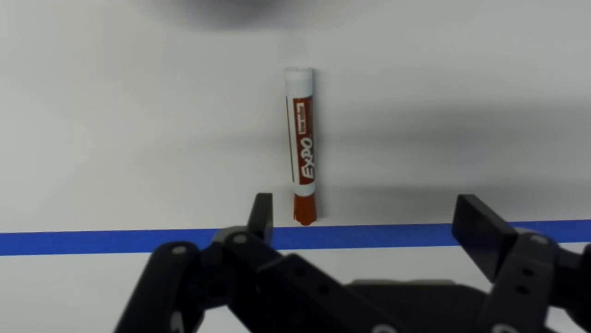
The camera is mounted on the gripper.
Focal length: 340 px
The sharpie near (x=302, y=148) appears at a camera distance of 24.6 centimetres.
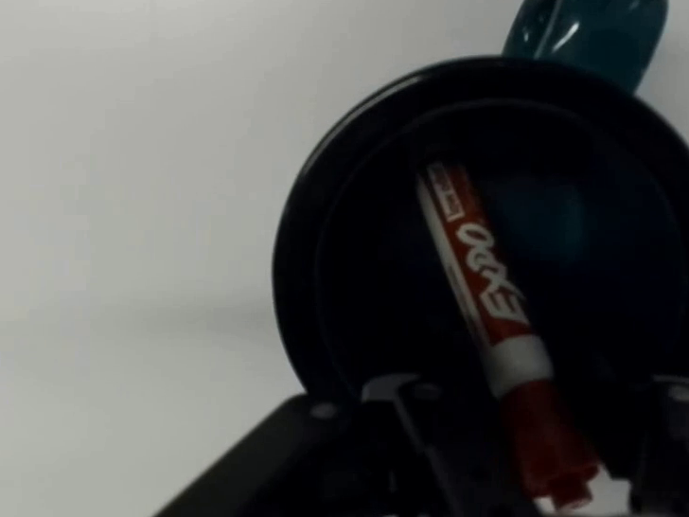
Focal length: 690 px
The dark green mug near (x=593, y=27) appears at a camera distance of 15.4 centimetres.
